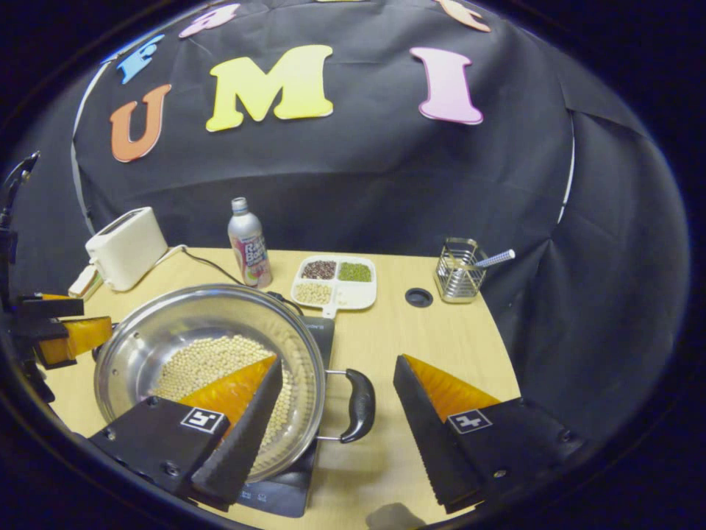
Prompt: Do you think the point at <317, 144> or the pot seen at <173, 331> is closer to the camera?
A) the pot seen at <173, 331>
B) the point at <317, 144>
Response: A

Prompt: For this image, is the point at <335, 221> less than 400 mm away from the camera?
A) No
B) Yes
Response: A

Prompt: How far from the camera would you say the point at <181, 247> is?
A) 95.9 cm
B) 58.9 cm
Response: B

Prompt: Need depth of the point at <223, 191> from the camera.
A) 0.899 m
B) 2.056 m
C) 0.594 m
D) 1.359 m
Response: C

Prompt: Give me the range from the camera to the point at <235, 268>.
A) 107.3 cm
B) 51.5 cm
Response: B

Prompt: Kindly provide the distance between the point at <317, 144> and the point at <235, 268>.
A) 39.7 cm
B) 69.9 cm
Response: A

